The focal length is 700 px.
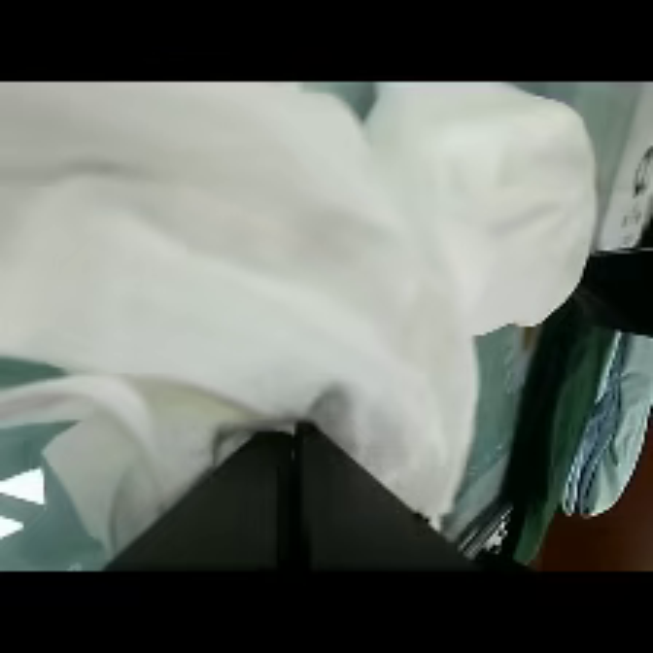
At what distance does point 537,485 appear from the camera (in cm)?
73.5

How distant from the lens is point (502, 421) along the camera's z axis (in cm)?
62.5
